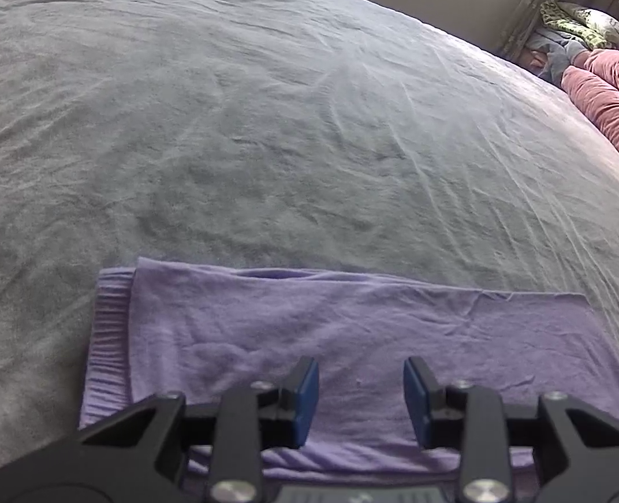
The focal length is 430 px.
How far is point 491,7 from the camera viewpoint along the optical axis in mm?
2021

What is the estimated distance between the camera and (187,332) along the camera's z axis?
191 mm

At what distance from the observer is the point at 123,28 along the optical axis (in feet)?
1.625

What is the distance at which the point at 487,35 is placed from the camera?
2.120 meters

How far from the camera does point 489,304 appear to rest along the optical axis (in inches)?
11.17

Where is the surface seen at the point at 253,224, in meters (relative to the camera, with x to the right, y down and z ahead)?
(-0.037, -0.018, 0.285)

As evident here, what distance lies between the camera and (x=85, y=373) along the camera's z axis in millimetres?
175

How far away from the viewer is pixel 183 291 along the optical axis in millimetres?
203

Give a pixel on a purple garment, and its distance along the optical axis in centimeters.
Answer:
(366, 338), 22.6 centimeters

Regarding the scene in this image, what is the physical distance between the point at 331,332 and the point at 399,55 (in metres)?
0.726

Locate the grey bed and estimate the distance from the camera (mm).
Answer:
[250, 118], 387 mm

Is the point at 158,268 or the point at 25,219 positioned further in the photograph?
the point at 25,219

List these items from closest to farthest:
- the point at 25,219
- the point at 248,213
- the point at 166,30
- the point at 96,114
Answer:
1. the point at 25,219
2. the point at 248,213
3. the point at 96,114
4. the point at 166,30

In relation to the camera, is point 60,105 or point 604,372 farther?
point 60,105

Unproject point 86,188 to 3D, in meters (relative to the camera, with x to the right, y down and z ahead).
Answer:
(-0.150, -0.042, 0.261)

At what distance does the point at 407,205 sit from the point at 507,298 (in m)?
0.114

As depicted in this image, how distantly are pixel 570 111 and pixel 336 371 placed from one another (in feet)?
4.223

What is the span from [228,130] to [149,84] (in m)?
0.112

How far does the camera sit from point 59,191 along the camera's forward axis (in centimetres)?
25.0
